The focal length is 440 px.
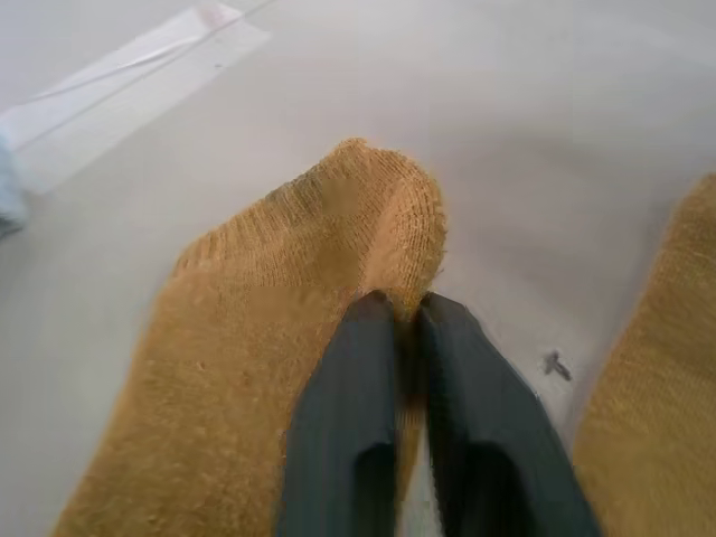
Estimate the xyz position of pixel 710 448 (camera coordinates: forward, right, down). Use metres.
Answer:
(0.101, 0.082, 0.041)

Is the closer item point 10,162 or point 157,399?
point 157,399

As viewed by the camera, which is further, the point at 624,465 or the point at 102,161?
the point at 102,161

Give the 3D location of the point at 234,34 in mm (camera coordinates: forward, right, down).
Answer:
(235, -66, -128)

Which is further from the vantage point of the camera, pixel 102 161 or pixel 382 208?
pixel 102 161

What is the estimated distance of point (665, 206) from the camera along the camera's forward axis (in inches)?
6.20

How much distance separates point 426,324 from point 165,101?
18.5 centimetres

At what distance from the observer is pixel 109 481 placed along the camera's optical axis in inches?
3.62

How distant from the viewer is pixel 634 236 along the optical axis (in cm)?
15.0

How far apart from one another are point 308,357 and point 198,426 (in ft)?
0.096

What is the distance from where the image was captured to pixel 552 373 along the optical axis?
12.3 centimetres

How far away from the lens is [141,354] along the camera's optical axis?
4.61 inches

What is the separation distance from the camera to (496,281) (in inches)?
5.50

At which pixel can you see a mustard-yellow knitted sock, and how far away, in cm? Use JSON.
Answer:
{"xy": [301, 281], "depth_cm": 12.2}

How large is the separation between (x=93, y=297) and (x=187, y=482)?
8.0 centimetres

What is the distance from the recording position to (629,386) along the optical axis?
0.378ft

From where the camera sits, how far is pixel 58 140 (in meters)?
0.191

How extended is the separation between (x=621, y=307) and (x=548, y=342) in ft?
0.091
